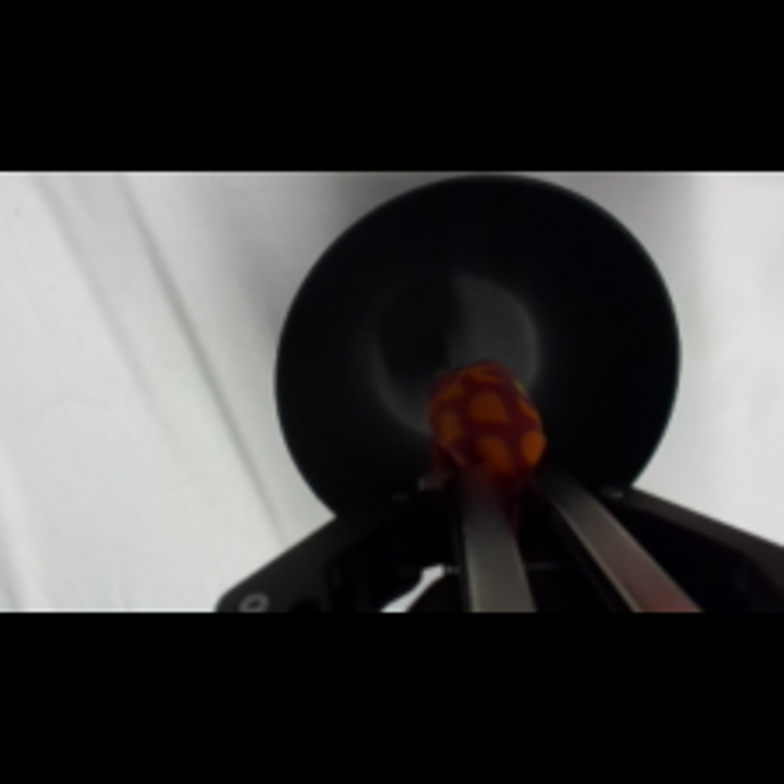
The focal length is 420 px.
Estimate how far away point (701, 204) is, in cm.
22.5
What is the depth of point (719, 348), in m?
0.247
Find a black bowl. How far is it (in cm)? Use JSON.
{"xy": [533, 278], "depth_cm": 22.1}
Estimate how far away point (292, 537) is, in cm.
27.9
